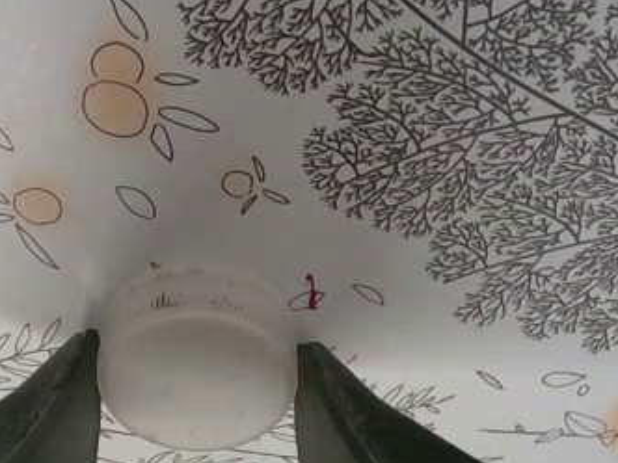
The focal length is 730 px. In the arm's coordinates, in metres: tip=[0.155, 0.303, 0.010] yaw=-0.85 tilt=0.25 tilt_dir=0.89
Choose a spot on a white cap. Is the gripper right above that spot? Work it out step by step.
White cap: pixel (194, 378)
Going straight down, the gripper lands at: (199, 353)
Error right in the image: about -0.001 m
Error up in the image: about 0.003 m
Image right, in the arm's axes = (cos(yaw), sin(yaw)) = (cos(-0.85), sin(-0.85)) = (0.660, -0.751)
Image up, in the arm's axes = (-sin(yaw), cos(yaw)) = (0.751, 0.660)
Move = error right * image right + error up * image up = -0.001 * (0.660, -0.751) + 0.003 * (0.751, 0.660) = (0.002, 0.003) m
Target = tip + move = (0.155, 0.303) + (0.002, 0.003) = (0.157, 0.306) m
Length of the move = sqrt(0.002^2 + 0.003^2) = 0.004 m
Lined up (within 0.02 m)? 0.004 < 0.02, so yes
